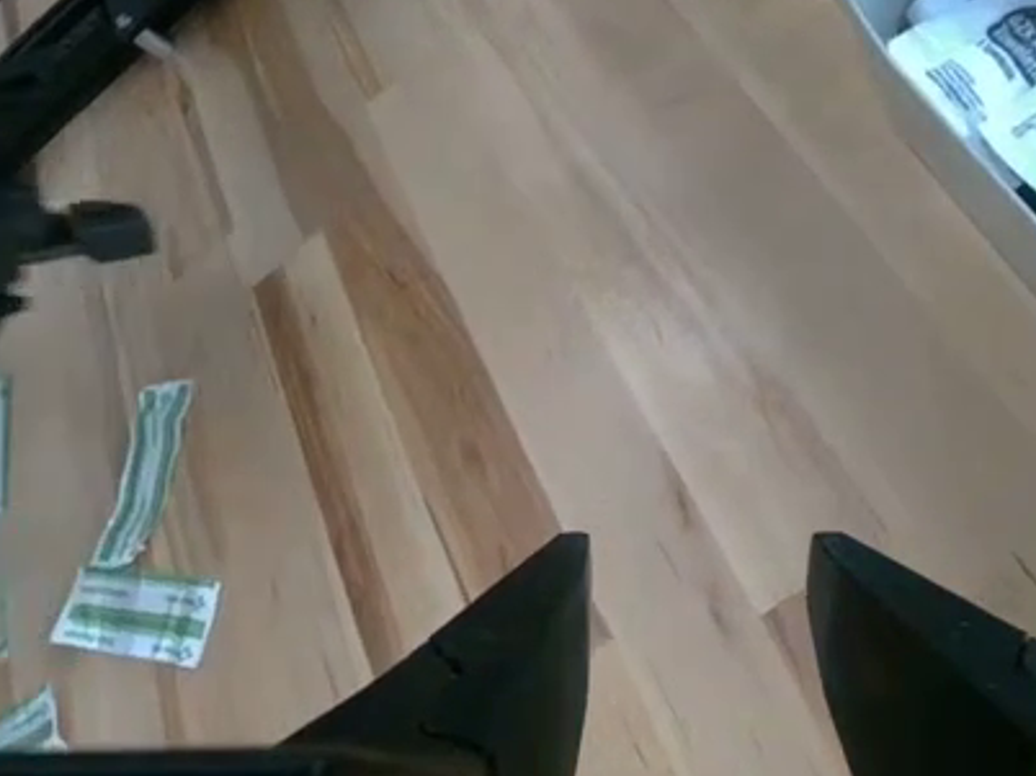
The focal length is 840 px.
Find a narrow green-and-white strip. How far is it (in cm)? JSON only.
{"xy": [166, 398], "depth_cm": 38.6}
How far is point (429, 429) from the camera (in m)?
0.317
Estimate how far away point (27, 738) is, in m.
0.356
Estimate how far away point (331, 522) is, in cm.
32.3
